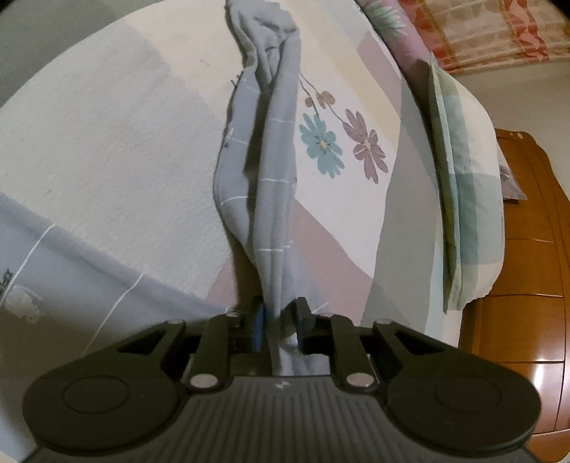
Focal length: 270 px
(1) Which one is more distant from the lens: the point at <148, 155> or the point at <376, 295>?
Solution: The point at <376, 295>
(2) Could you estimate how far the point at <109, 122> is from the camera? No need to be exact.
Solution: Approximately 0.10 metres
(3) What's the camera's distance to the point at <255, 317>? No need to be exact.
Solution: Approximately 0.11 metres
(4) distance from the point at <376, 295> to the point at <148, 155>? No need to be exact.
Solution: Approximately 0.24 metres
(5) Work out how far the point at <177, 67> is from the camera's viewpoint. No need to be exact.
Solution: Approximately 0.12 metres
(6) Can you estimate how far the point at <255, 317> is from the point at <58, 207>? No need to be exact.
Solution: Approximately 0.10 metres
